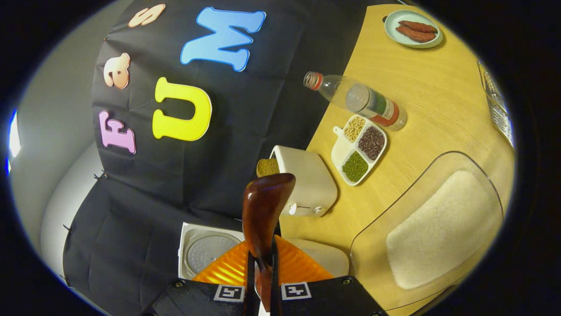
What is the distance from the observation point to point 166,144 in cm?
71.4

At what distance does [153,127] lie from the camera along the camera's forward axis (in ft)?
2.15

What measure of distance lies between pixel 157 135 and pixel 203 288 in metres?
0.88

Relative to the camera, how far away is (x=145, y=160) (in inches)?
29.00

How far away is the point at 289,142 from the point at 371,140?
18.20 inches

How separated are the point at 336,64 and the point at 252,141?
53.6 centimetres

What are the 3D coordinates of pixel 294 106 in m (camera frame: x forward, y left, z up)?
(0.688, -0.062, 0.247)

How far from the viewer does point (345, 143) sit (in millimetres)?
451

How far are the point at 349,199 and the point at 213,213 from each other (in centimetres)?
84.8

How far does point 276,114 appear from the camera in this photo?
2.312ft

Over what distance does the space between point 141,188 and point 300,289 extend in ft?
3.90

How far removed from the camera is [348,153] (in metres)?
0.43

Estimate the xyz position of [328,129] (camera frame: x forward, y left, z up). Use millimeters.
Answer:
(581, -170, 115)

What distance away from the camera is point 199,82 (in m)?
0.59

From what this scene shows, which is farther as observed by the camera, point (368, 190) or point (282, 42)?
point (282, 42)

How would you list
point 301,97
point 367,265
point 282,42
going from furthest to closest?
point 301,97 → point 282,42 → point 367,265

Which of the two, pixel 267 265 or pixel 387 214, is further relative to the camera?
pixel 387 214

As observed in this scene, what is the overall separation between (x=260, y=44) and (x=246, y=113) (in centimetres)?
34.2

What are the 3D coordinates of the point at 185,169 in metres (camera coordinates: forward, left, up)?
(0.796, 0.496, -0.066)

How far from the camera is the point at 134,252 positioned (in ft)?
2.19

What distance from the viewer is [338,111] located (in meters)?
0.53

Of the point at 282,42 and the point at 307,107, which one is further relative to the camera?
the point at 307,107

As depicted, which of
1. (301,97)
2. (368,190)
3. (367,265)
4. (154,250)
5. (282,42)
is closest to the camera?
(367,265)
